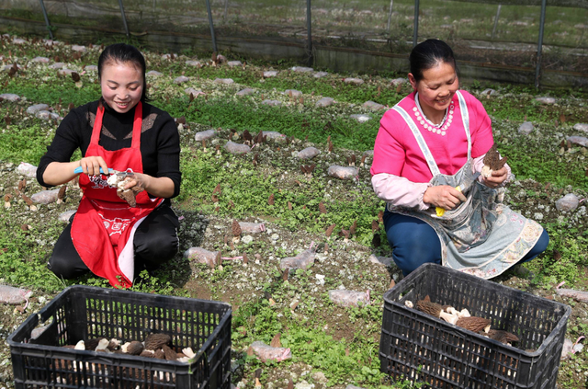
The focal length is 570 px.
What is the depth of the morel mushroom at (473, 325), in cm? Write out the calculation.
Edges: (457, 319), (486, 326)
True size ≈ 15.8 cm
Size in pixels = √((486 - 457)² + (326 - 319)²) = 30 px
Depth = focal length × true size / size in pixels = 570 × 15.8 / 30 = 300.2 cm
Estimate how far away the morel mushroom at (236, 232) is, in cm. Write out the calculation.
Edges: (235, 219), (235, 243)
True size ≈ 18.0 cm
Size in pixels = 243 - 219 = 24 px
Depth = focal length × true size / size in pixels = 570 × 18.0 / 24 = 427.5 cm
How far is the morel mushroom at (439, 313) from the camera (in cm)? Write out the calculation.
Edges: (417, 301), (458, 317)
True size ≈ 23.8 cm
Size in pixels = √((458 - 417)² + (317 - 301)²) = 44 px
Depth = focal length × true size / size in pixels = 570 × 23.8 / 44 = 308.3 cm
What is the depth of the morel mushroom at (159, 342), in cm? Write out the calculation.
Edges: (144, 342), (171, 340)
True size ≈ 13.5 cm
Size in pixels = √((171 - 144)² + (342 - 340)²) = 27 px
Depth = focal length × true size / size in pixels = 570 × 13.5 / 27 = 285.0 cm
